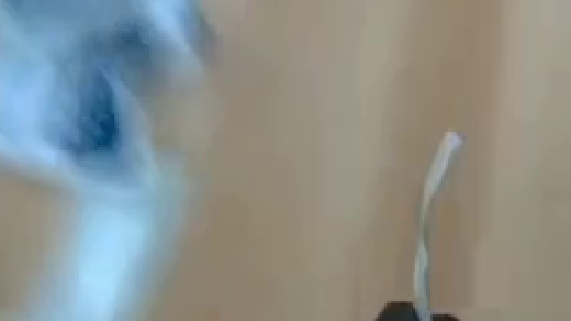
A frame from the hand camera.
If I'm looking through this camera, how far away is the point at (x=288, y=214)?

181 millimetres, roughly.

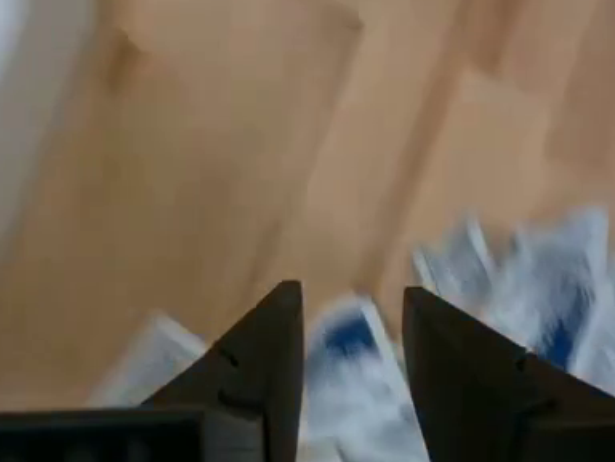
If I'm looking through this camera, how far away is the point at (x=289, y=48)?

204 millimetres, roughly.

